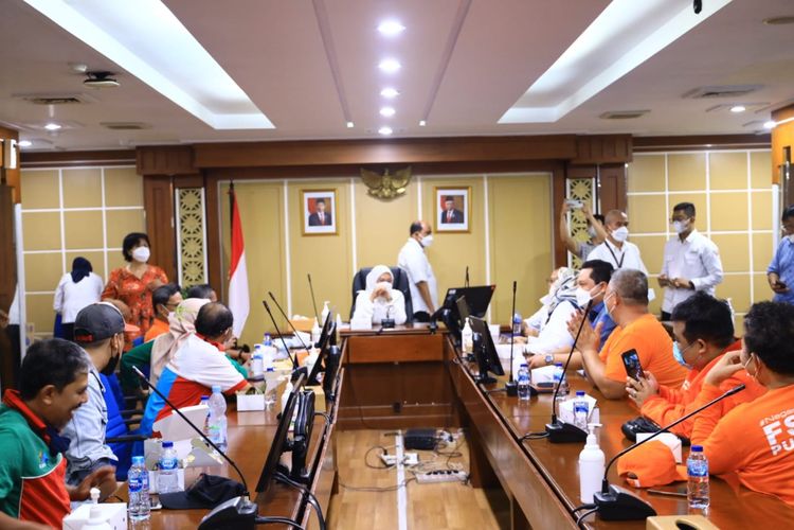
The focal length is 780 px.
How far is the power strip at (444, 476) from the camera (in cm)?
472.7
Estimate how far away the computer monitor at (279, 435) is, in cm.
207.0
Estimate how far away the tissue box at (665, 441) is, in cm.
220.5
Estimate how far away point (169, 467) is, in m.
2.27
